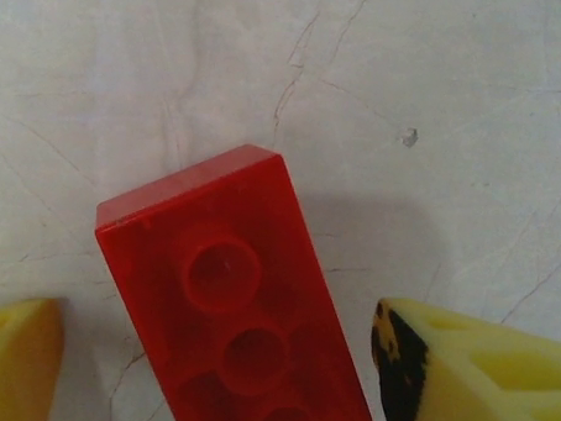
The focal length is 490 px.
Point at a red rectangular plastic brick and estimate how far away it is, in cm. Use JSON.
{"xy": [208, 251], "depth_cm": 8.0}
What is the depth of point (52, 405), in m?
0.097
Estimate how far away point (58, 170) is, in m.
0.093
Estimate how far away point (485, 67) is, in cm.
11.0
